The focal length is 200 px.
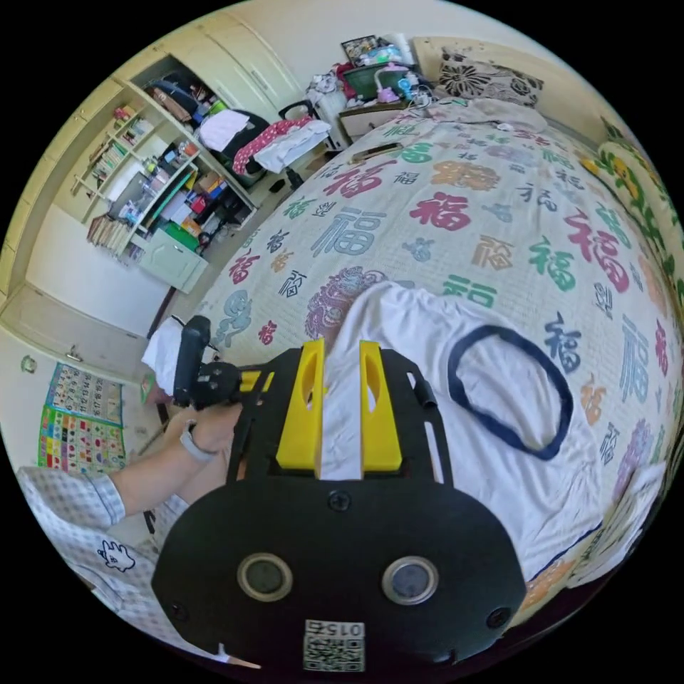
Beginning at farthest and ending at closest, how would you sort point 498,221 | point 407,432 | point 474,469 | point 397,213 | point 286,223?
point 286,223 → point 397,213 → point 498,221 → point 474,469 → point 407,432

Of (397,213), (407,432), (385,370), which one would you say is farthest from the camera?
(397,213)

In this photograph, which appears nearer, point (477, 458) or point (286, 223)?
point (477, 458)

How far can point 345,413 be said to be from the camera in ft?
0.965

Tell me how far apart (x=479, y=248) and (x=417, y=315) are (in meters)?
0.184

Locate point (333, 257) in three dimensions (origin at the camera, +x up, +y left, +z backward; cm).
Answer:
(18.9, 1.2, -40.5)

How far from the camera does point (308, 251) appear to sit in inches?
17.47

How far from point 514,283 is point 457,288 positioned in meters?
0.103

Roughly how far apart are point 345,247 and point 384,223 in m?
0.102

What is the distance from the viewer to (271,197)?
1729 mm

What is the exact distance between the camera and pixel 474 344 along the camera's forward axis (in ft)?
0.813

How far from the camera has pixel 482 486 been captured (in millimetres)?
185

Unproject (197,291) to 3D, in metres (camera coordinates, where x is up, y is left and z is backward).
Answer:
(0.557, 1.469, -1.717)

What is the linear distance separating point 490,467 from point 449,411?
101 mm

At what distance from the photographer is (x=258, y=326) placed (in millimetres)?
429

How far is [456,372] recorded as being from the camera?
24.8 cm

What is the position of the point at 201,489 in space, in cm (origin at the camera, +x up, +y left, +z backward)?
(-29.4, 28.2, -28.9)

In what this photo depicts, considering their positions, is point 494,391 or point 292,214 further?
point 292,214

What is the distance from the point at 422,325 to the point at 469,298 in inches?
3.61

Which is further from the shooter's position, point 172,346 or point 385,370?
point 172,346

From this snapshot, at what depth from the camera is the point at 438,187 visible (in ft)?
1.187

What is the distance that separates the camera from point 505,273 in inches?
9.90

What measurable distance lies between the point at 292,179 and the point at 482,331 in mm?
1622
